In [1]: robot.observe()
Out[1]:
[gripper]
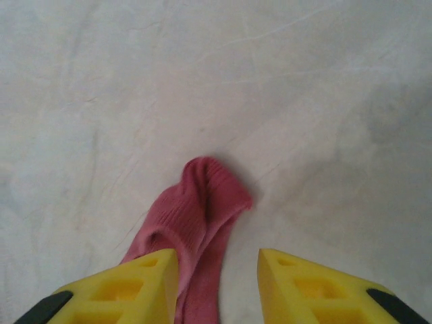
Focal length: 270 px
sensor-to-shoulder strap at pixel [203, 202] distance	129 millimeters.
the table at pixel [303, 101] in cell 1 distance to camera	107 millimeters.
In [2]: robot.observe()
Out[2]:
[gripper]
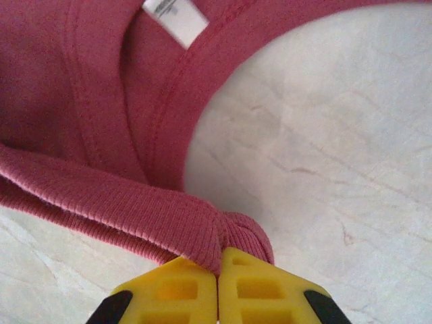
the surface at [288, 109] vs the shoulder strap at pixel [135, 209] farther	The surface at [288, 109].
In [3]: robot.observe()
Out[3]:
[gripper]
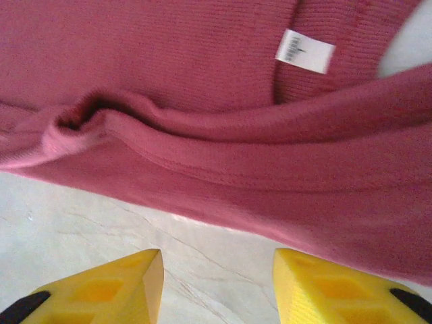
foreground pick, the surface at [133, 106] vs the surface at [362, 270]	The surface at [362, 270].
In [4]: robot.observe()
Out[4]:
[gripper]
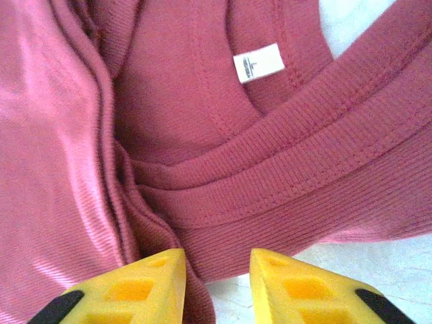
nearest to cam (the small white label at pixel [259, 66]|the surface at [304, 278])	The surface at [304, 278].
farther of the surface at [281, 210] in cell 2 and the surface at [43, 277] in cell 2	The surface at [43, 277] in cell 2.
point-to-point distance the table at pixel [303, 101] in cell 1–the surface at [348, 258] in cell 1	66 millimeters.
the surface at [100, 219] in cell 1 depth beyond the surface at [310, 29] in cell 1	99 millimeters.
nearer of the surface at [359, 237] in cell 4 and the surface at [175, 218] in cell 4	The surface at [359, 237] in cell 4.
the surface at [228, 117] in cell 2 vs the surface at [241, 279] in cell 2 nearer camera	The surface at [241, 279] in cell 2.
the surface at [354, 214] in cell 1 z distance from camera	103 millimeters.
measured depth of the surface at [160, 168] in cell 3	149 millimeters.
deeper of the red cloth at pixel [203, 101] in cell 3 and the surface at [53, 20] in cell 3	The surface at [53, 20] in cell 3.
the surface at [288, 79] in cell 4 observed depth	111 millimeters.
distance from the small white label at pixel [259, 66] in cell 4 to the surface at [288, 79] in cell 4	14 millimeters.
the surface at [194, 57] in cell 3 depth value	127 millimeters.
